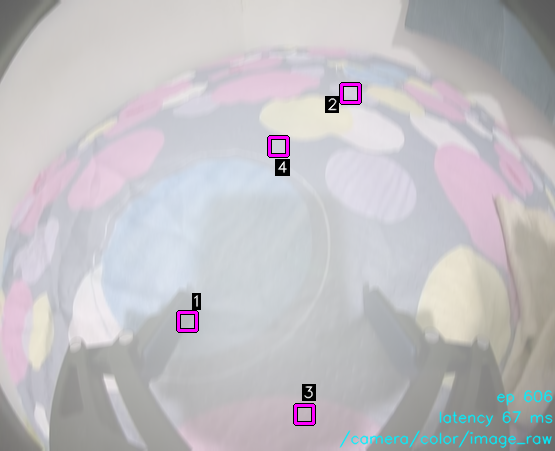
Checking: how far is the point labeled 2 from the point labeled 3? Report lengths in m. About 0.339m
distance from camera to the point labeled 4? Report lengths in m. About 0.169m
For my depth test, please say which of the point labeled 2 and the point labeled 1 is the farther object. The point labeled 2
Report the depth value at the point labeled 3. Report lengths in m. About 0.068m
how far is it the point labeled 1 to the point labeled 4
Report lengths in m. About 0.147m
